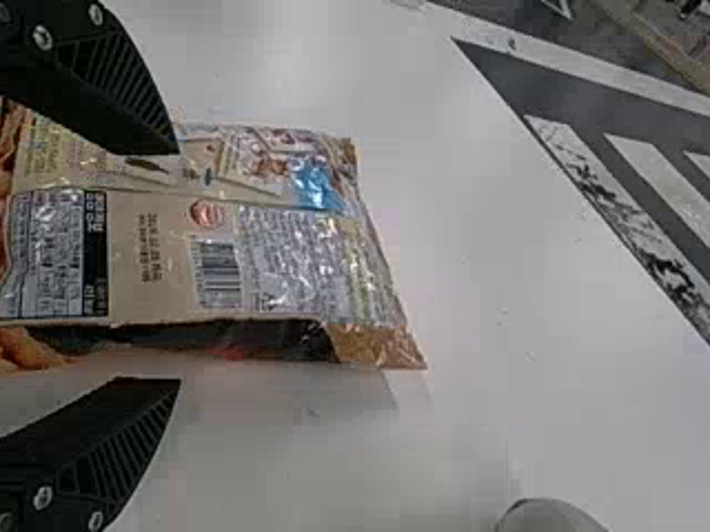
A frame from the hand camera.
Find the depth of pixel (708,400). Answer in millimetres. Maybe 370 mm.
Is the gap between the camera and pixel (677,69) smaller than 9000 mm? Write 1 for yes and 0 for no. 1
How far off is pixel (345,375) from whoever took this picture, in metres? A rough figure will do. Approximately 0.26 m.
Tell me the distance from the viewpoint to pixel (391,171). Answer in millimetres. About 408 mm.
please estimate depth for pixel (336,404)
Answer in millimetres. Its depth is about 244 mm.
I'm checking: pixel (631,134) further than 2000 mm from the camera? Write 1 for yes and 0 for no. 1
